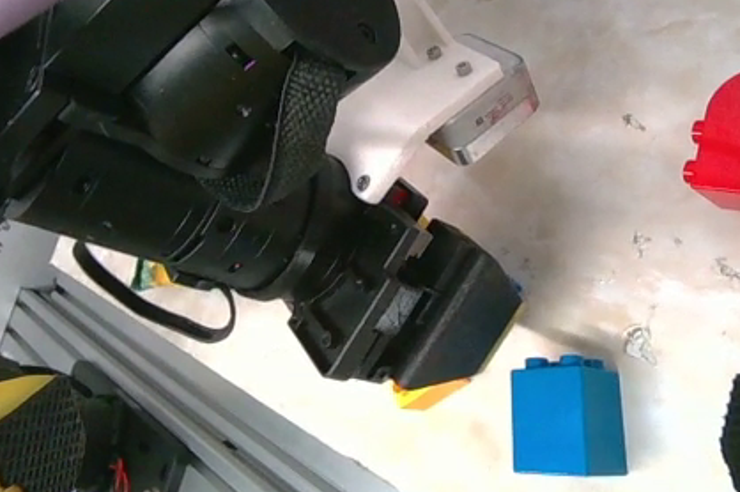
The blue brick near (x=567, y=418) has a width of 0.04 m.
